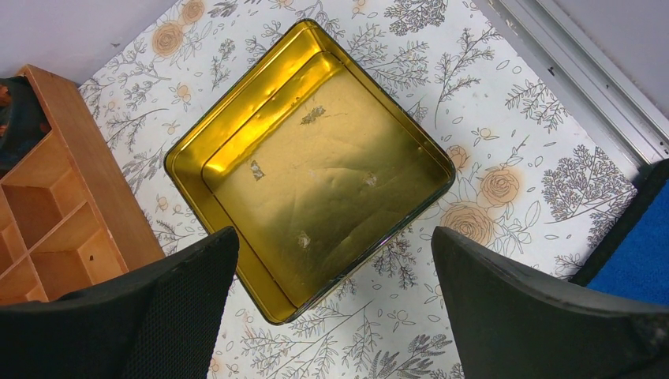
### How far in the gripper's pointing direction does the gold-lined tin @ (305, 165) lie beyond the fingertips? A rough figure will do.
13 centimeters

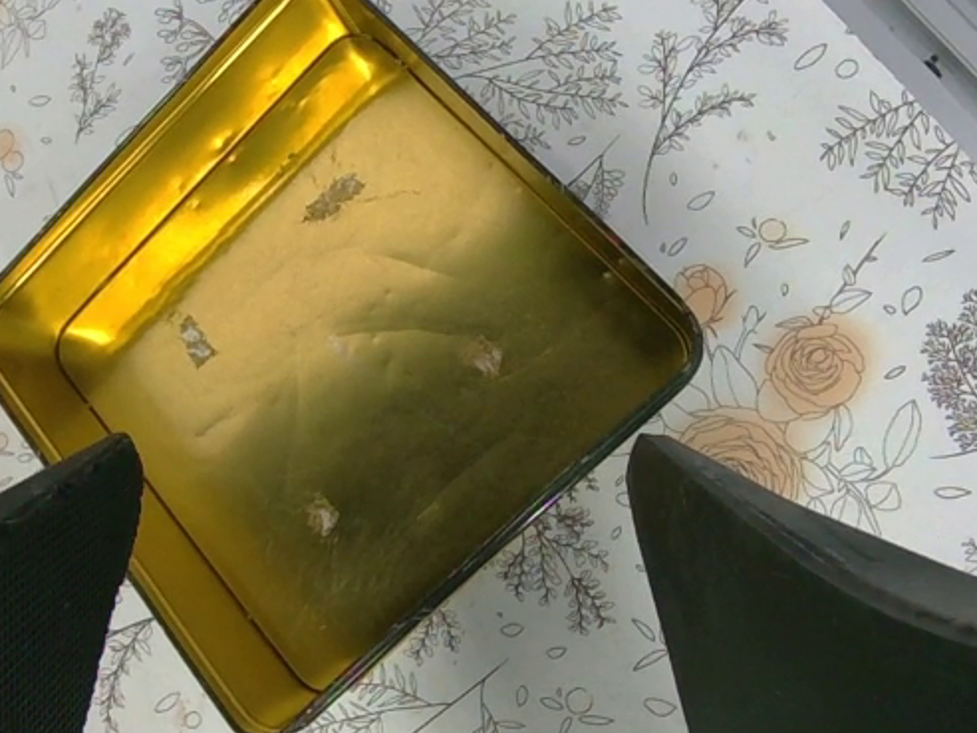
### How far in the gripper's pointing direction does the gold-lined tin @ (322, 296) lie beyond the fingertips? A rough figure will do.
12 centimeters

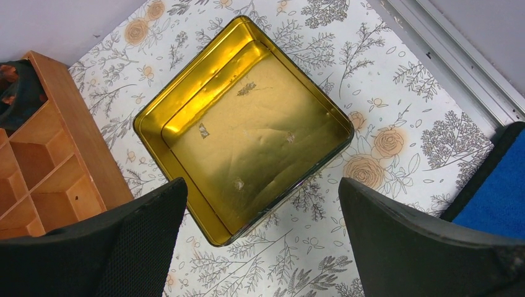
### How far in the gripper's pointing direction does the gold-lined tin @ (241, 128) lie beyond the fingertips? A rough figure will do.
14 centimeters

